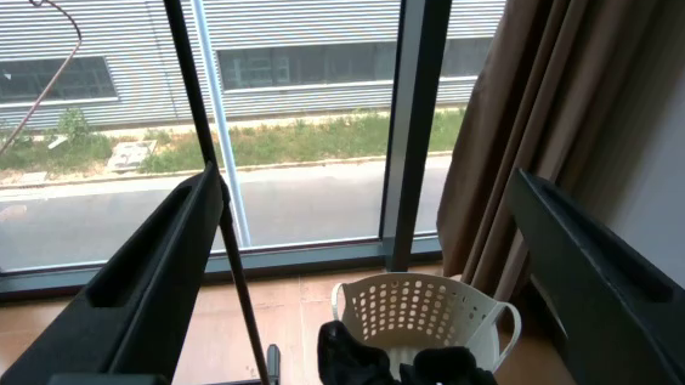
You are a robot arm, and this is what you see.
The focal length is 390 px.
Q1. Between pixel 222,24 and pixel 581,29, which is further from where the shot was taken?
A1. Pixel 222,24

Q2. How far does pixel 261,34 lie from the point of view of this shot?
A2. 42.5 inches

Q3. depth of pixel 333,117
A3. 50.9 inches

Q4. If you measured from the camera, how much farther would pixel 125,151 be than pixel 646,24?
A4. 20.2 inches

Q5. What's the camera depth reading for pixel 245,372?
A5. 46.6 inches

